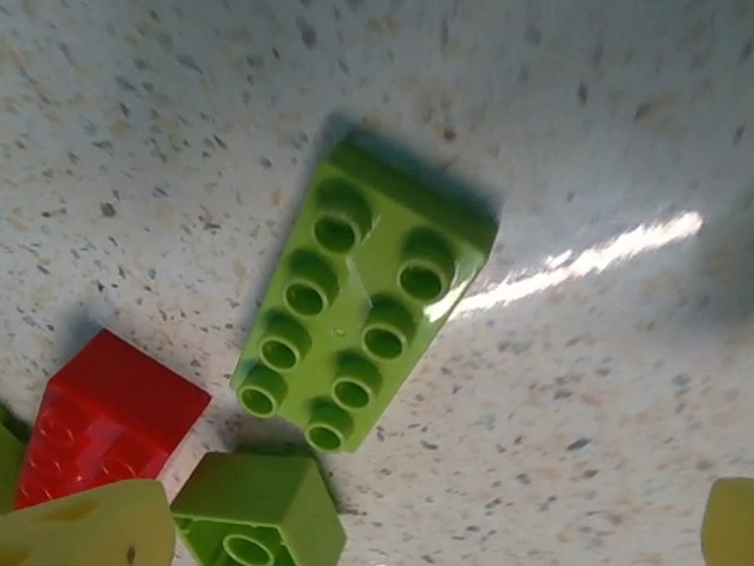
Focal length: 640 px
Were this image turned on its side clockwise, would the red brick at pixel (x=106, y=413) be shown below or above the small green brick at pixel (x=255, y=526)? above
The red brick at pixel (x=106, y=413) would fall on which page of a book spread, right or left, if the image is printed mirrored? right
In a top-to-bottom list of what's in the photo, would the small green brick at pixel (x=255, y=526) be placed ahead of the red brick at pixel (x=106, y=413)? no
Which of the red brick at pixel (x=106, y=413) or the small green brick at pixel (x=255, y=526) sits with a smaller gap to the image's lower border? the small green brick
